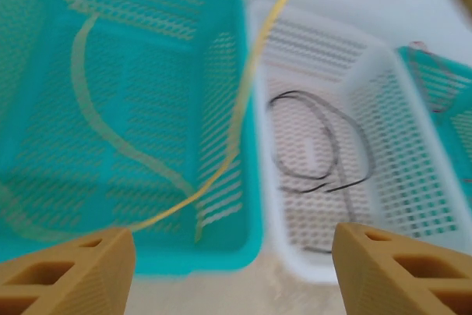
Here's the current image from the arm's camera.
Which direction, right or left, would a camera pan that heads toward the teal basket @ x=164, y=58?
left
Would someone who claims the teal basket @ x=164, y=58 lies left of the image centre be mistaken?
no
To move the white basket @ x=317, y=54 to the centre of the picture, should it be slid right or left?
left
